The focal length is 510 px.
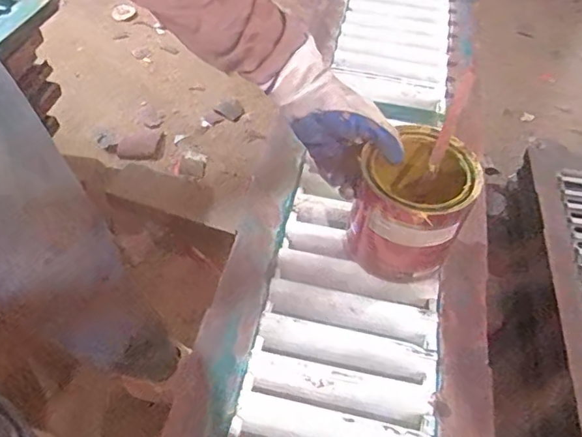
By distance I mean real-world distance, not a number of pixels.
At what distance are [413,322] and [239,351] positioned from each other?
173 millimetres

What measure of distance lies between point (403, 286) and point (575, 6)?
192.8 cm

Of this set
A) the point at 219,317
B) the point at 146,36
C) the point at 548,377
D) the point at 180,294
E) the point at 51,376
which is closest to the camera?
the point at 219,317

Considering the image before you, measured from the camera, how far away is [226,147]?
1.462m

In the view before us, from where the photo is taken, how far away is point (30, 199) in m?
0.579

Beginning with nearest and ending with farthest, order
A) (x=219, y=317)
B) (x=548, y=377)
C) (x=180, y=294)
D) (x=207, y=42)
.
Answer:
(x=207, y=42), (x=219, y=317), (x=548, y=377), (x=180, y=294)

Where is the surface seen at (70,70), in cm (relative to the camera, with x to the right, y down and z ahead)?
(-70.0, -46.9, 163.9)

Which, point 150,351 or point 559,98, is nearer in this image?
point 150,351

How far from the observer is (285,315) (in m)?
0.506

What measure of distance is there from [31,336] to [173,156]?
1.990ft

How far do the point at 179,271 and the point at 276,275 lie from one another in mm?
706

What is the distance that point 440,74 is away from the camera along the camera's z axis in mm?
772

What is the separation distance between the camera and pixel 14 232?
57.4 centimetres

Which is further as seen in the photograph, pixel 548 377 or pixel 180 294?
pixel 180 294

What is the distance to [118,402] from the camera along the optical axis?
0.983 metres

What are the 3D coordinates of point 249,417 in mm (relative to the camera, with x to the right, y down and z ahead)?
(-36, 174, 448)

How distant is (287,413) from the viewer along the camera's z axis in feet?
1.476

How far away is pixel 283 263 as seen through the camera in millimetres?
552

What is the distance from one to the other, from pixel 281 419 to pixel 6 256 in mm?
360

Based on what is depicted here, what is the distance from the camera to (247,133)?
59.04 inches

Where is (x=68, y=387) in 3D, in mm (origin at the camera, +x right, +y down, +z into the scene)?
(-425, 324, 986)

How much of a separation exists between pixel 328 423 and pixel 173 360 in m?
0.568

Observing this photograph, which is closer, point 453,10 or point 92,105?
point 453,10
